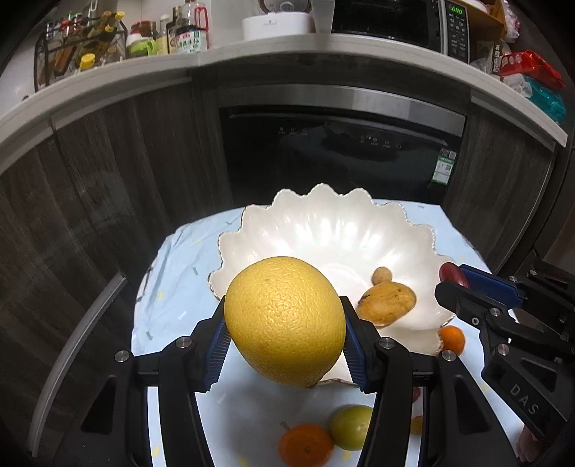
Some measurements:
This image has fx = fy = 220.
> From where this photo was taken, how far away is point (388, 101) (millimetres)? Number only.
342
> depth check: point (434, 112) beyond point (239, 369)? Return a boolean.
True
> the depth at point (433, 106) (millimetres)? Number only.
304
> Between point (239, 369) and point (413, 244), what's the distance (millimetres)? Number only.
272
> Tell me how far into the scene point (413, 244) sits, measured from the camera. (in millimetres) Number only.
272
